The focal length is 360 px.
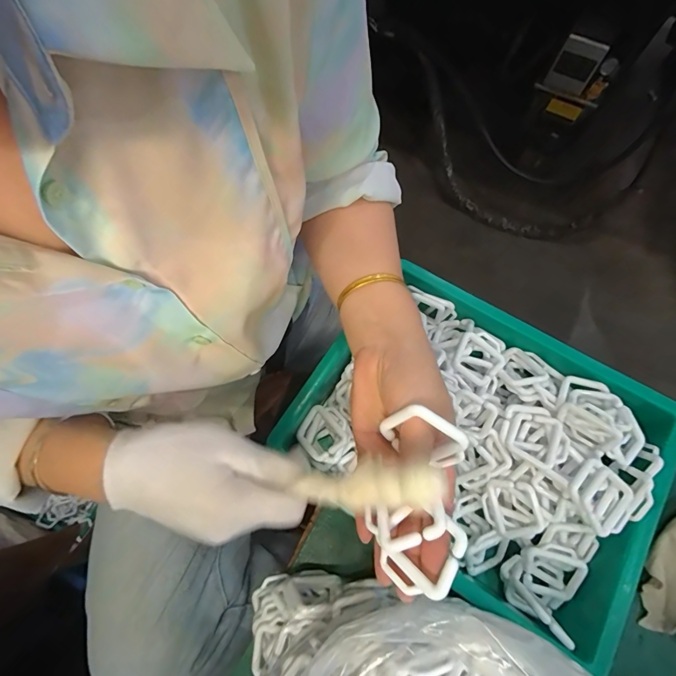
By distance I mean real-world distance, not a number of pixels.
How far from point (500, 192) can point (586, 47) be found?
19.49 inches

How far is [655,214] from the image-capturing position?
1.464 metres

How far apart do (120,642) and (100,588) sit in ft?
0.195

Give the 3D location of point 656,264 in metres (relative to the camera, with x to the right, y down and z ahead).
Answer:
(1.240, -0.287, 1.417)

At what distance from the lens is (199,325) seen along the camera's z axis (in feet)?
0.821

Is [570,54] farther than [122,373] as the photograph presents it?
Yes

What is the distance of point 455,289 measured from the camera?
413mm

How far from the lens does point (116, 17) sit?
0.128 metres

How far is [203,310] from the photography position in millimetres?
243

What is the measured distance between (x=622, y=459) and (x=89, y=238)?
1.537 ft

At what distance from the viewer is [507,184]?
1428 mm

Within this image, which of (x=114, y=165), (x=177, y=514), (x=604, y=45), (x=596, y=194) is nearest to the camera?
(x=114, y=165)

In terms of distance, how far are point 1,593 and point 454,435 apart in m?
0.939

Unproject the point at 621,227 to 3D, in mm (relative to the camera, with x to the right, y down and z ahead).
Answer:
(1119, -435, 1439)

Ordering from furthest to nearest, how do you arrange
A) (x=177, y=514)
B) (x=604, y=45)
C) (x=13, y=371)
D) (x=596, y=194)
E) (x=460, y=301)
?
1. (x=596, y=194)
2. (x=604, y=45)
3. (x=460, y=301)
4. (x=177, y=514)
5. (x=13, y=371)

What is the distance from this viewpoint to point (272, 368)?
453mm

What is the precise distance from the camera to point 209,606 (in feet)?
1.407

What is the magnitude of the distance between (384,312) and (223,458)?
0.511 ft

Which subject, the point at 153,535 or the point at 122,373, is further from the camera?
the point at 153,535

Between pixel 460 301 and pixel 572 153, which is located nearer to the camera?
pixel 460 301

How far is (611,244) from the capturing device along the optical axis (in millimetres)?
1430

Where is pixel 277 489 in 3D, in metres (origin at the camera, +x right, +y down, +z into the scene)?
(-0.039, 0.098, 0.236)

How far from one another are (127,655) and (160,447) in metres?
0.319
